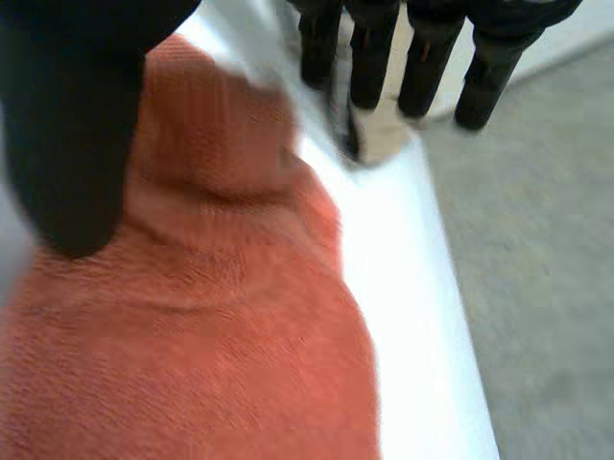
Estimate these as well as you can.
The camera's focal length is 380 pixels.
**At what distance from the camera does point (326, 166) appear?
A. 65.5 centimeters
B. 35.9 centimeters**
B

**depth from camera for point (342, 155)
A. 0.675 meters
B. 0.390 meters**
B

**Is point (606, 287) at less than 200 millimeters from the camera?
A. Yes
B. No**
B

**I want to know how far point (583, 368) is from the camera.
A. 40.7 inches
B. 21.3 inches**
B

